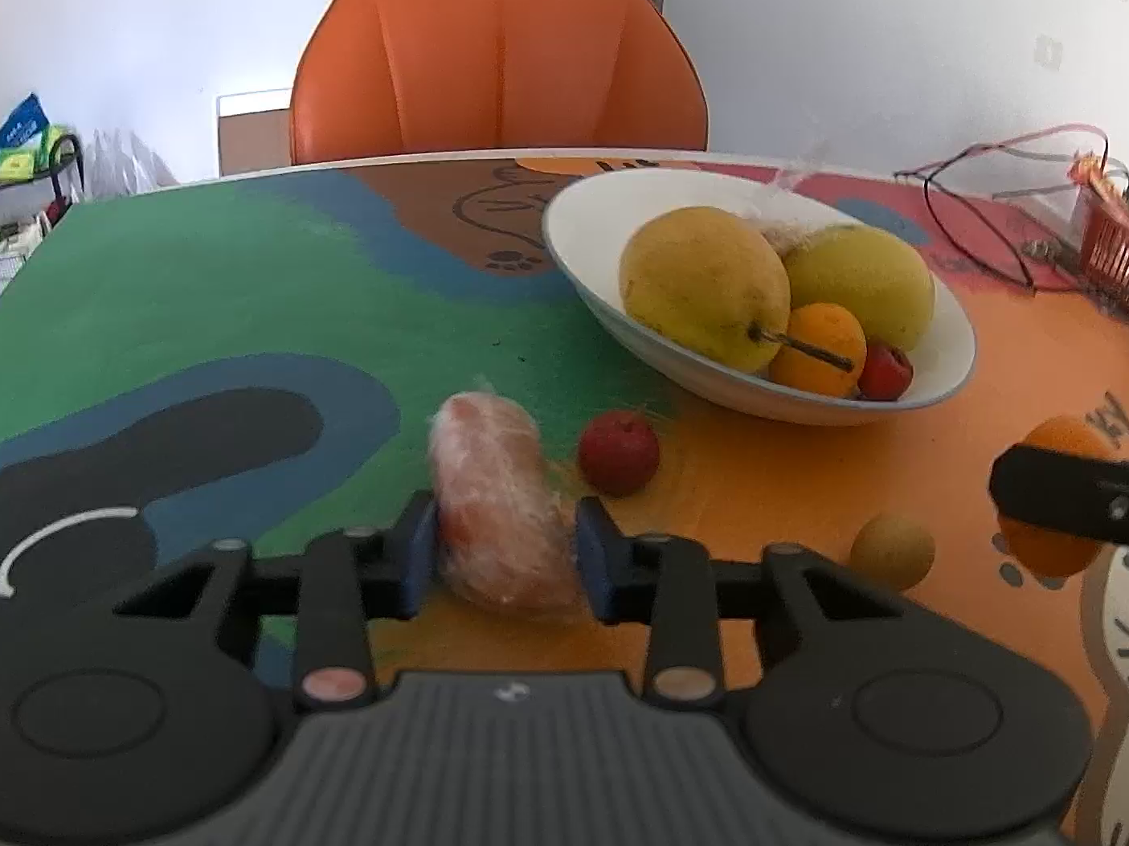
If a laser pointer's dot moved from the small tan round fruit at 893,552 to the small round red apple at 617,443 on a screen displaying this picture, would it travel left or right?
left
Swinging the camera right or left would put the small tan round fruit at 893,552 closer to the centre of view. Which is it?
right
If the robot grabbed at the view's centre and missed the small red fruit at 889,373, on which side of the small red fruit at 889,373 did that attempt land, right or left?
left
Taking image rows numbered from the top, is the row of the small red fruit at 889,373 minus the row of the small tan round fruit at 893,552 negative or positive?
negative
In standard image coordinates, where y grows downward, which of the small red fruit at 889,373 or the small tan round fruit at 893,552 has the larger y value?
the small tan round fruit
